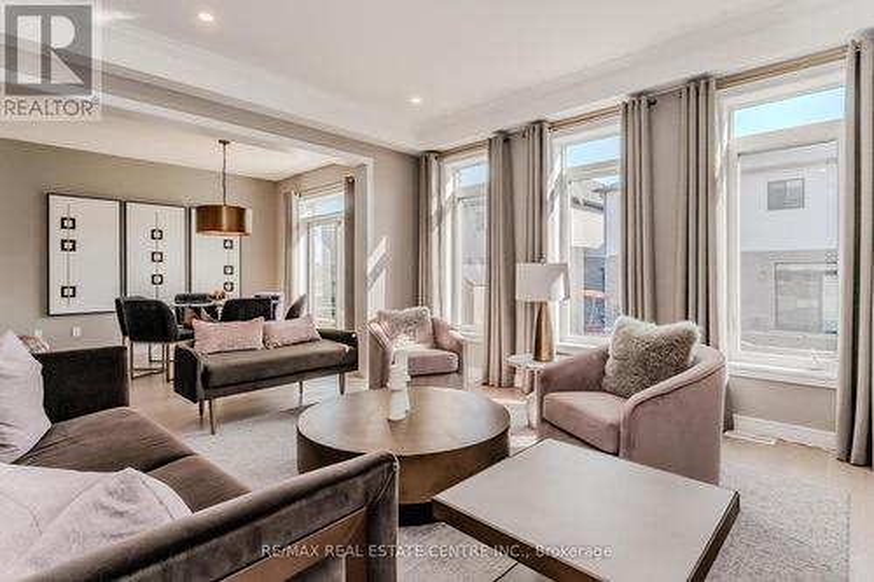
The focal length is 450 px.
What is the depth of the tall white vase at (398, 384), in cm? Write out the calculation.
Edges: (398, 347), (397, 421)
True size ≈ 40.2 cm
Size in the image = √((398 - 397)² + (421 - 347)²) = 74 px
Distance from the camera = focal length · true size / size in the image = 450 · 40.2 / 74 = 244.5 cm
